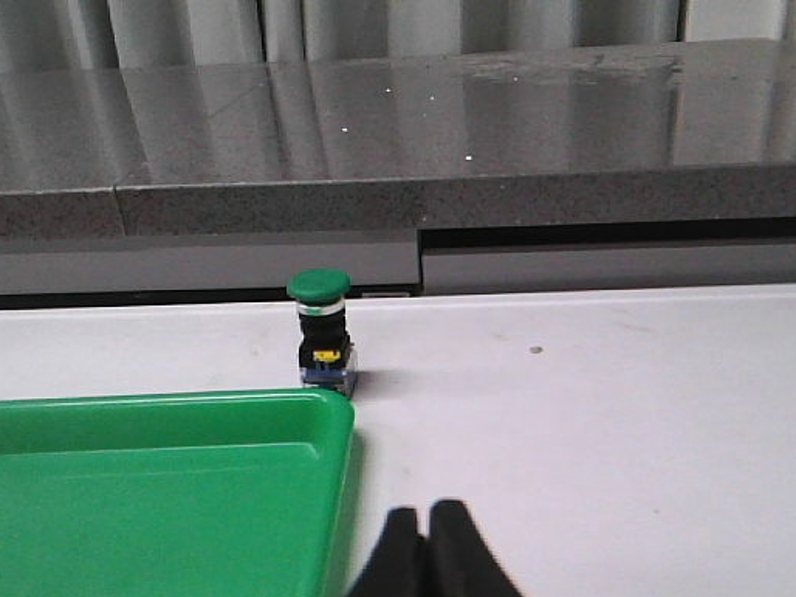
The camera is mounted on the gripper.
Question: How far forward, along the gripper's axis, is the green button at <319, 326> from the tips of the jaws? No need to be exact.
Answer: About 33cm.

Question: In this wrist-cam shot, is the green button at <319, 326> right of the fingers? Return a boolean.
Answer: False

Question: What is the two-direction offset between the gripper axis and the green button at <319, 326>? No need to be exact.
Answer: Left 7cm; down 7cm.

